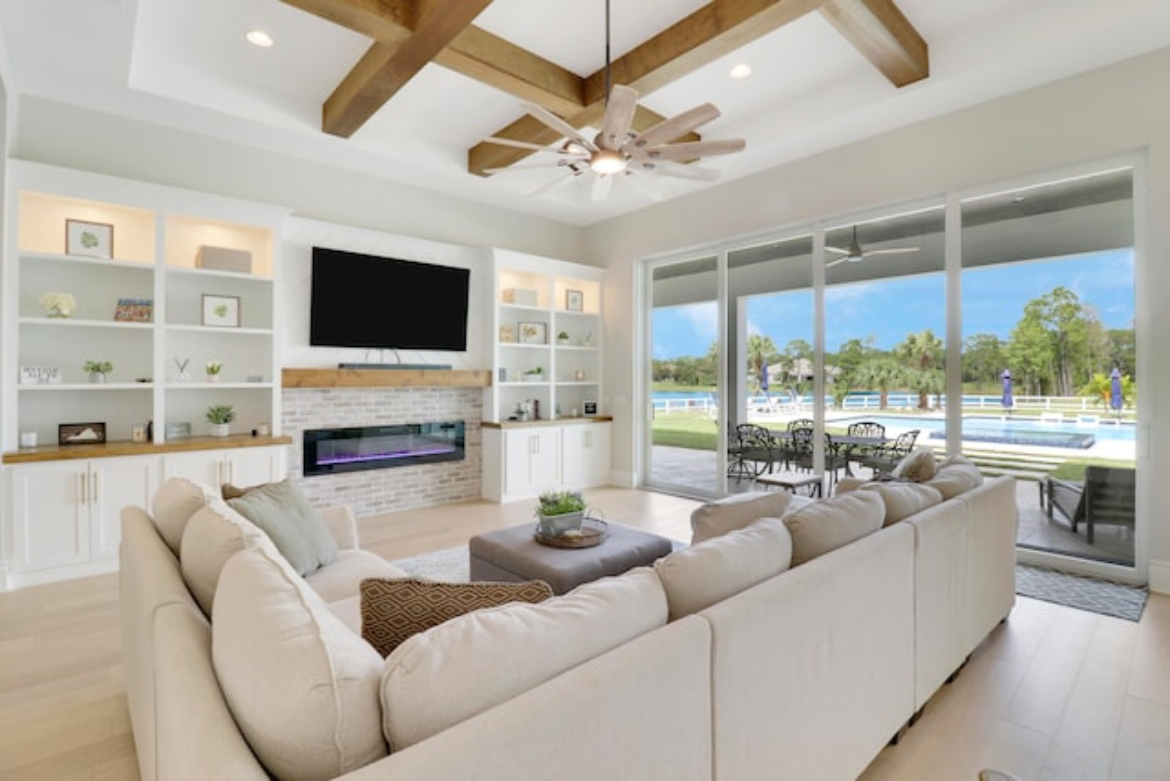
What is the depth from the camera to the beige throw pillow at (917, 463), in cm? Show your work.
Opposite edges: (892, 471), (936, 471)
Physical span parallel to the image plane ≈ 24.6 cm
Span in the image = 936 - 892 = 44 px
Focal length ≈ 560 px
Distance = focal length · physical span / span in the image = 560 · 24.6 / 44 = 313.1 cm
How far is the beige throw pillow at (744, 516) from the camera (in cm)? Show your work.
Opposite edges: (690, 526), (790, 495)
Physical span parallel to the image plane ≈ 41.9 cm
Span in the image = √((790 - 690)² + (526 - 495)²) = 105 px
Distance = focal length · physical span / span in the image = 560 · 41.9 / 105 = 223.5 cm
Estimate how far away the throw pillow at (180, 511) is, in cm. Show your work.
Opposite edges: (207, 487), (165, 544)
Physical span parallel to the image plane ≈ 25.2 cm
Span in the image = √((207 - 165)² + (544 - 487)²) = 71 px
Distance = focal length · physical span / span in the image = 560 · 25.2 / 71 = 198.8 cm
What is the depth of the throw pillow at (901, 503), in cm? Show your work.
Opposite edges: (860, 489), (937, 489)
Physical span parallel to the image plane ≈ 31.5 cm
Span in the image = 937 - 860 = 77 px
Distance = focal length · physical span / span in the image = 560 · 31.5 / 77 = 229.1 cm
